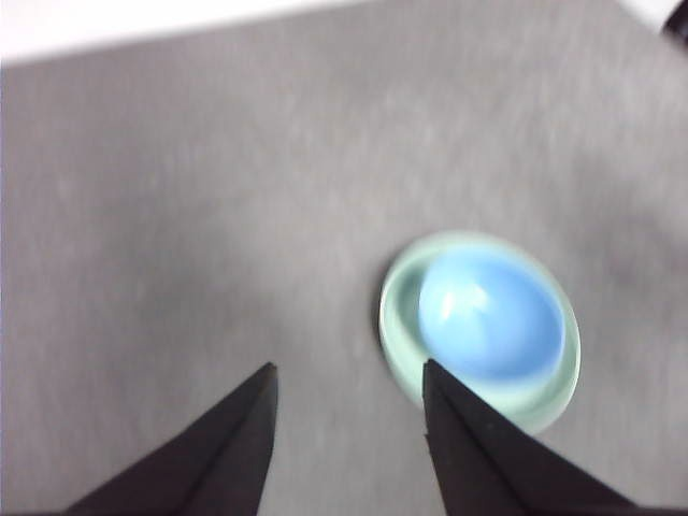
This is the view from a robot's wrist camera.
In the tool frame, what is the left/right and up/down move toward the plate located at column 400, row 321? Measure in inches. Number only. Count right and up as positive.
(1.8, -6.1)
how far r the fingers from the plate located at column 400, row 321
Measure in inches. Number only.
14.2
